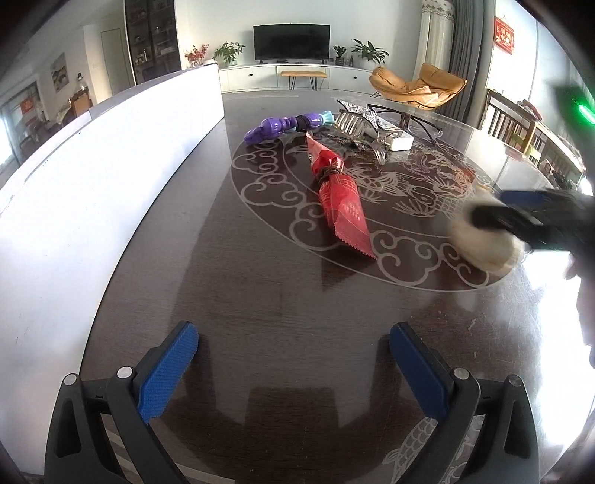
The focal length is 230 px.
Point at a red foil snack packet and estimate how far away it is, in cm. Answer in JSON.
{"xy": [340, 197], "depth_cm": 13.9}
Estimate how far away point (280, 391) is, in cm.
10.1
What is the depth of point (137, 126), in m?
0.136
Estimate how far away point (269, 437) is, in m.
0.086
